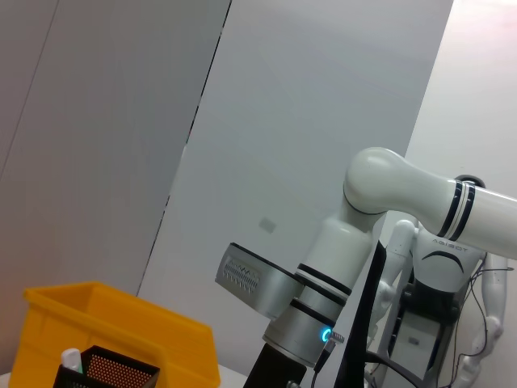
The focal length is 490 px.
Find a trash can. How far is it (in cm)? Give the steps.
Position in the image: (122, 331)
Endpoints: (21, 335), (212, 335)
Span in the image = 212 - 21 = 191 px
Real span: about 22.0 cm
Distance = focal length * real span / span in the image = 490 * 22.0 / 191 = 56.4 cm
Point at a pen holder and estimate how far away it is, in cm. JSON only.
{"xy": [106, 374], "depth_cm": 48.2}
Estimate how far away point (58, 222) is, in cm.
66.8
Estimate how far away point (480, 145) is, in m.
2.398
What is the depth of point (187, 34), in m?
0.842
